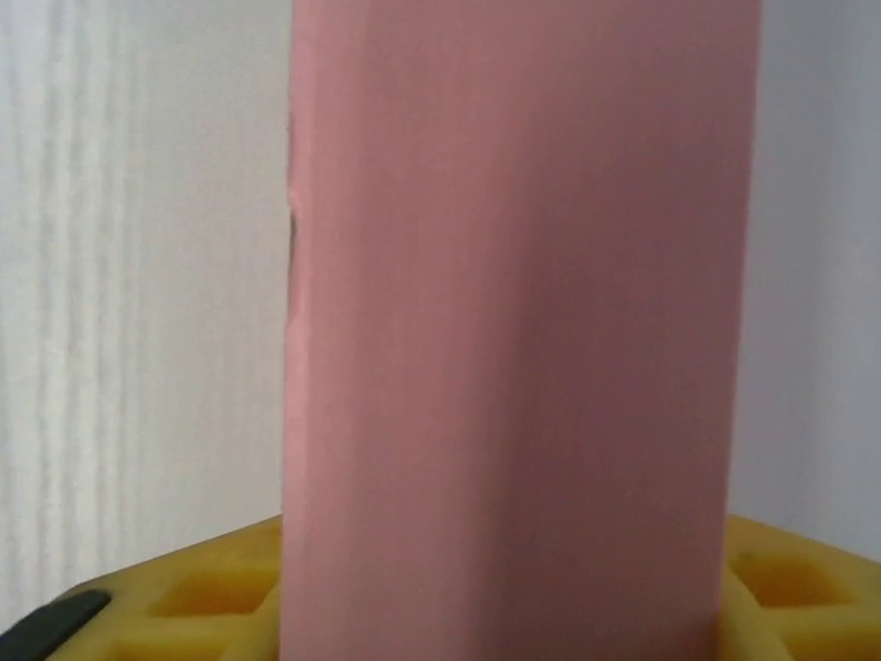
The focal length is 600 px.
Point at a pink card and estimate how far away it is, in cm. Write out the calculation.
Pixel: (525, 96)
Opposite edges: (292, 287), (738, 296)
Size in the image = sqrt((738 - 292)^2 + (296 - 287)^2) = 446 px
True size ≈ 4.2 cm
Distance from the camera = focal length * true size / size in the image = 600 * 4.2 / 446 = 5.7 cm
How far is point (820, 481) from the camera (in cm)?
18.8
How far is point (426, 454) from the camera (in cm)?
5.5
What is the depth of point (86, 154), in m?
0.136
